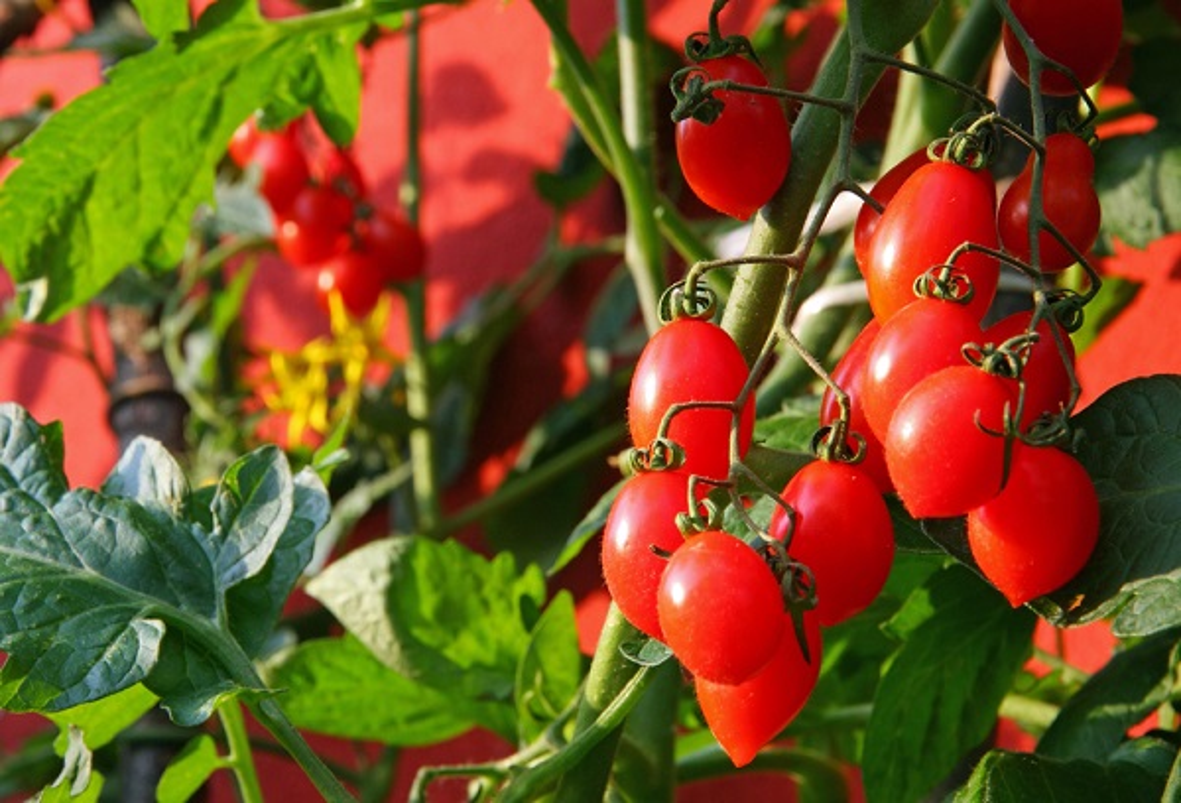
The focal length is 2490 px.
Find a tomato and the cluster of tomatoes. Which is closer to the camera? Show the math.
Tomato: pixel (857, 408), depth: about 52.6 cm
Cluster of tomatoes: pixel (329, 217), depth: about 103.1 cm
Comparison: 52.6 < 103.1
Answer: tomato
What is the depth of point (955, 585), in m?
0.614
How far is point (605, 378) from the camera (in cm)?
101.0
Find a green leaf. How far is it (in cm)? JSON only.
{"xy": [437, 611], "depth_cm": 70.7}
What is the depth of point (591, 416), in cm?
101.2
